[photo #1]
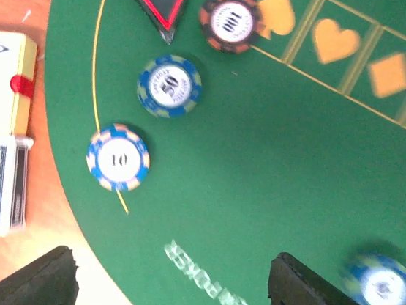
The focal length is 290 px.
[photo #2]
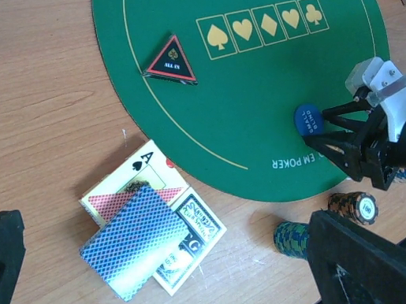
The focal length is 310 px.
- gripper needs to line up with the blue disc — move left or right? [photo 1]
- right
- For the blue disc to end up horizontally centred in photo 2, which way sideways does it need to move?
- left
